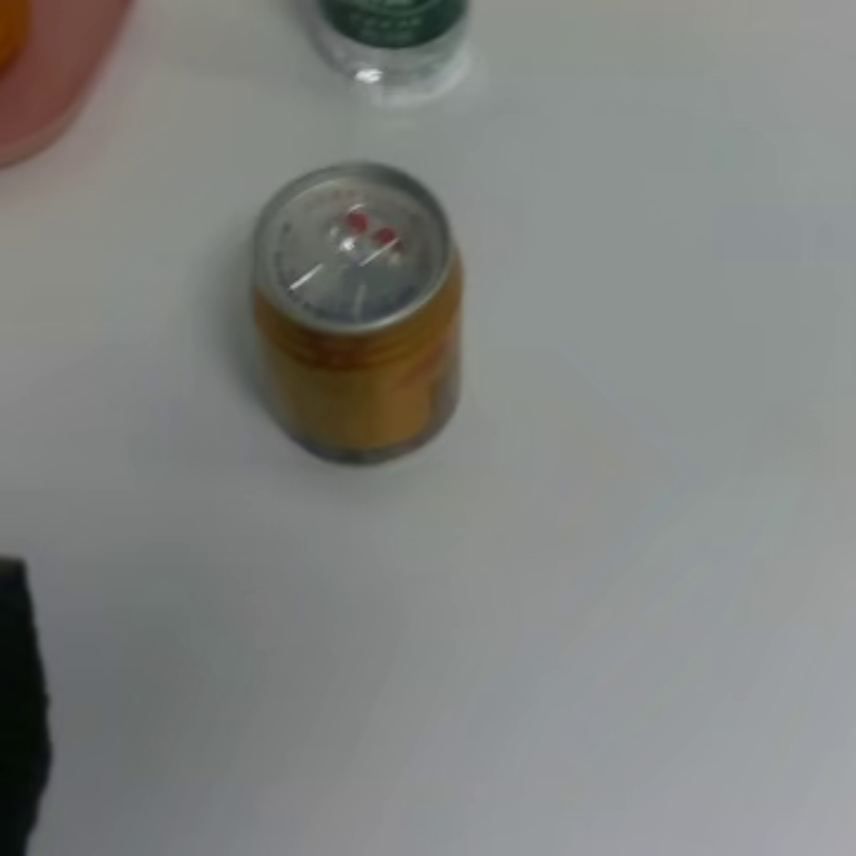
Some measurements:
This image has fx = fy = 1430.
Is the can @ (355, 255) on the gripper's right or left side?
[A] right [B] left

B

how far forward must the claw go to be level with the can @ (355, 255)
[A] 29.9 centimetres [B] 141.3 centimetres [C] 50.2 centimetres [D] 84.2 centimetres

A

